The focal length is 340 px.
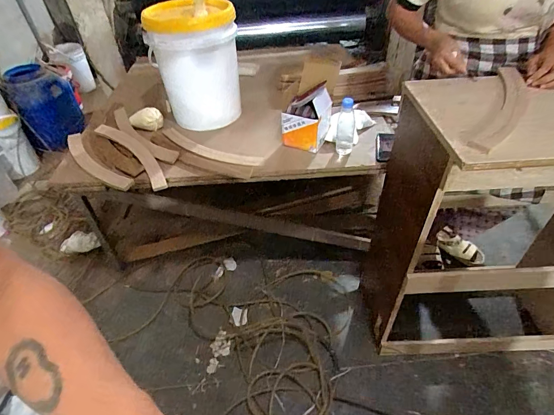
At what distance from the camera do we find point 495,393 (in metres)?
1.208

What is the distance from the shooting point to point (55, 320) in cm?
29.5

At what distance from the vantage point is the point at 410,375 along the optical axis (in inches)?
48.58

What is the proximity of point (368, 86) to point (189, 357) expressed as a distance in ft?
4.483

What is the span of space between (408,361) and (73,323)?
1.294 metres

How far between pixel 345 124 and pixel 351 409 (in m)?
0.985

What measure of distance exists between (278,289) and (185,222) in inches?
21.74

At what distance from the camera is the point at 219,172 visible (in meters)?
1.102

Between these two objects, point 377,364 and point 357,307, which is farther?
point 357,307

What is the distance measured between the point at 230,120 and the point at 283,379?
3.316 feet

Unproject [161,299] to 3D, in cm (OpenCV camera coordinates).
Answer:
(-53.8, 42.7, 156.6)

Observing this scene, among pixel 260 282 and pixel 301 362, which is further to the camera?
pixel 260 282

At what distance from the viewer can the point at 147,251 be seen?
5.538 ft

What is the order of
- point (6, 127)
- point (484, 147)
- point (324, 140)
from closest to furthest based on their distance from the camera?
point (484, 147)
point (324, 140)
point (6, 127)

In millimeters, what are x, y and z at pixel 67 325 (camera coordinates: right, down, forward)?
(-185, 105, 298)

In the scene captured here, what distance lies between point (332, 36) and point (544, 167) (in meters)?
1.785

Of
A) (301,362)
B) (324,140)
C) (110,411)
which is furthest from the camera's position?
(301,362)

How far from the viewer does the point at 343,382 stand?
1247mm

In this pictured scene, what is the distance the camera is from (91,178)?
1.126 metres

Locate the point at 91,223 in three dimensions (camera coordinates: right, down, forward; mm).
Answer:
(-1022, 90, 1856)

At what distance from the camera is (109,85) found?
81.21 inches

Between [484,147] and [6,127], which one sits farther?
[6,127]

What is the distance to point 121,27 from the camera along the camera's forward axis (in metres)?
2.035
